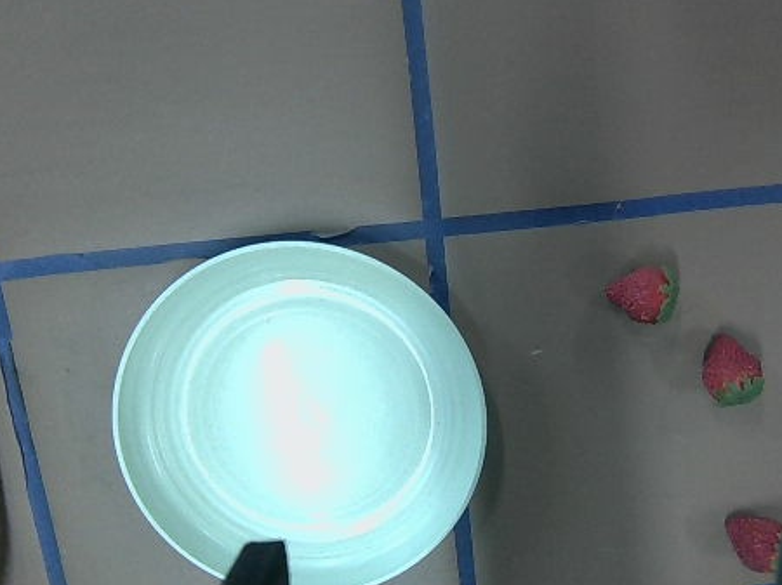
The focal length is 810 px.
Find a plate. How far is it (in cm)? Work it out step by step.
Pixel: (298, 419)
Edge pixels: (119, 369), (482, 466)
Size in the image = √((482 - 119)² + (466 - 369)²) = 376 px
True size ≈ 19.9 cm
Depth = focal length · true size / size in the image = 810 · 19.9 / 376 = 42.9 cm
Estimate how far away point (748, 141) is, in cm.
43.1
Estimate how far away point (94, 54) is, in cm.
41.0
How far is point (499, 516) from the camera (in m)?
0.48
